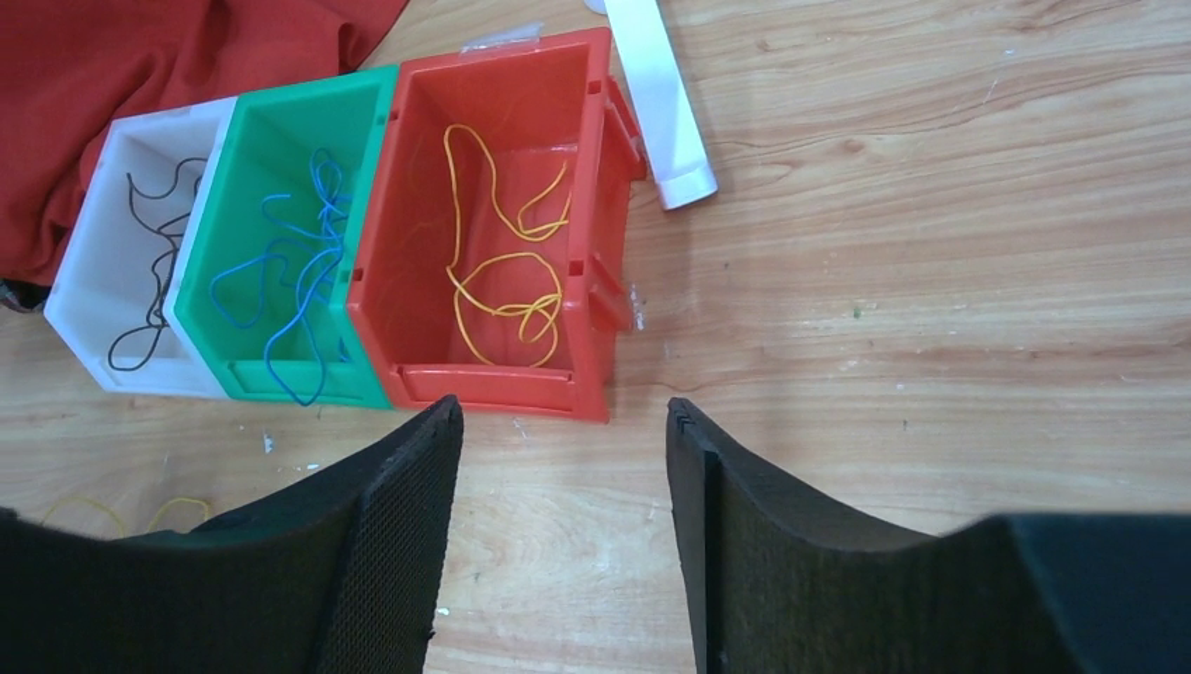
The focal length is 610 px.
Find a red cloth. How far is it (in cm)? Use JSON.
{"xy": [106, 59], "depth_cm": 44.4}
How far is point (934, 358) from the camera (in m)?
0.26
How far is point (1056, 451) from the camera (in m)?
0.24
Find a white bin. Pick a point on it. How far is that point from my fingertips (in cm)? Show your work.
Where the fingertips would meet: pixel (565, 412), depth ≈ 14.9 cm
White bin: pixel (106, 302), depth ≈ 39.5 cm
Forward = object depth − fingertip depth = 39.5 − 14.9 = 24.6 cm
Right of the fingertips ≈ -31.4 cm
Down from the fingertips ≈ -4.0 cm
Total distance = √(forward² + right² + down²) = √(24.6² + (-31.4)² + (-4.0)²) = 40.1 cm
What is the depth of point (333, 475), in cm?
9.5
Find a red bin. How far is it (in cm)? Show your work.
Pixel: (531, 94)
Edge pixels: (480, 409), (514, 45)
Size in pixels = √((514 − 480)² + (409 − 45)²) = 366 px
Real size ≈ 18.1 cm
Depth = focal length × real size ÷ size in pixels = 610 × 18.1 ÷ 366 = 30.2 cm
